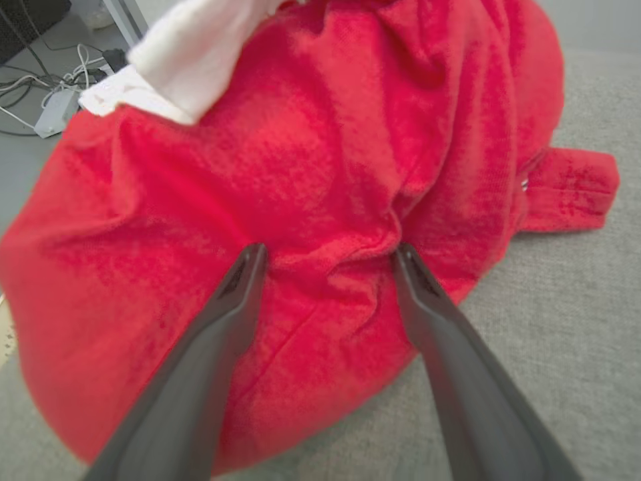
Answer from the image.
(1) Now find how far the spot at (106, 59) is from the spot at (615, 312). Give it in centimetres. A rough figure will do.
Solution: A string stretched from the spot at (615, 312) to the spot at (106, 59) would measure 135 centimeters.
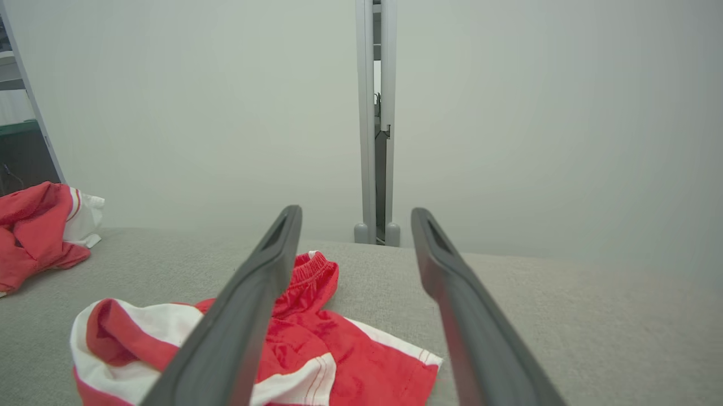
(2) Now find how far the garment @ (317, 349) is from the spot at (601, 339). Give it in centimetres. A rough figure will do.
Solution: A string stretched from the spot at (601, 339) to the garment @ (317, 349) would measure 25 centimeters.
